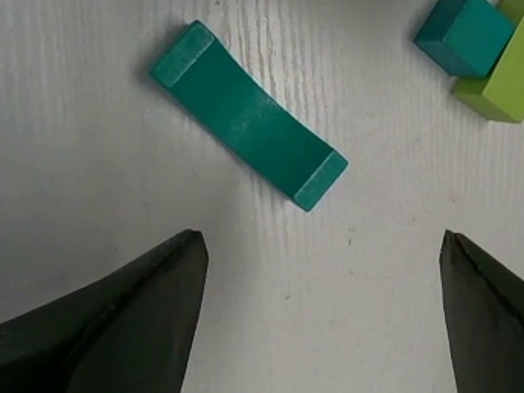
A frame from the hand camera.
Q1. Treated as a south-up map, would the teal cube at (465, 34) lie to the north of the lime-green block at (503, 96)?
A1. no

Q2. Would a person facing the camera see the lime-green block at (503, 96) to the right of the teal bar?
A2. no

Q3. If this photo were placed immediately to the left of another photo, would the lime-green block at (503, 96) be closer to the join than to this photo's outer edge?
A3. yes

Q4. With the camera turned upside down around its lens axis, which side of the teal bar would the teal cube at (465, 34) be on, right or left?
A4. left

Q5. If a printed copy of the photo were rotated by 180 degrees once, where would the teal cube at (465, 34) be, right or left?
A5. left

Q6. If this photo were rotated 180 degrees, which would then sit nearer the bottom edge, the lime-green block at (503, 96) or the teal cube at (465, 34)?
A6. the teal cube

